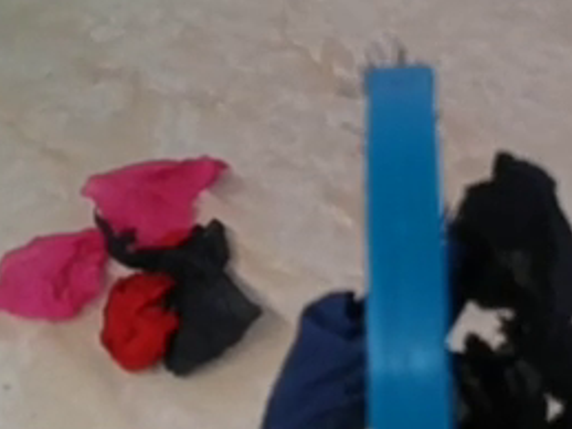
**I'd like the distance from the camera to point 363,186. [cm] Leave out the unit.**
47.8

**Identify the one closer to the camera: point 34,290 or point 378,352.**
point 378,352

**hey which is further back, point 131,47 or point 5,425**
point 131,47

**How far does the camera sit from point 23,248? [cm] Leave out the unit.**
42.9

